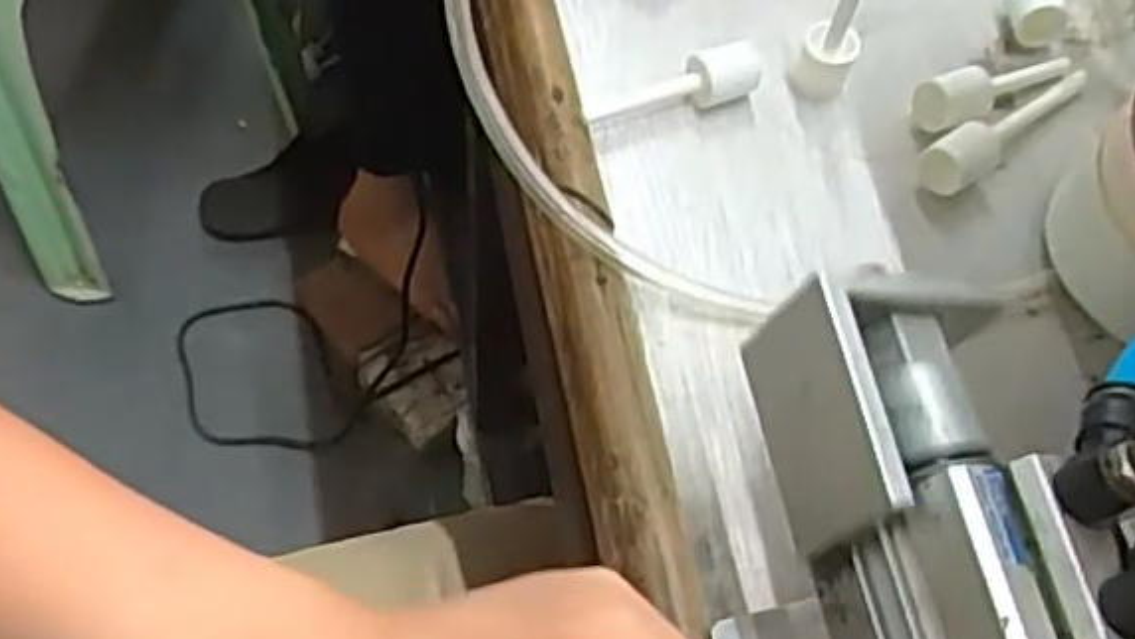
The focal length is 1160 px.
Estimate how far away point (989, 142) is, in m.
0.39
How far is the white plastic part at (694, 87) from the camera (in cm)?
40.1
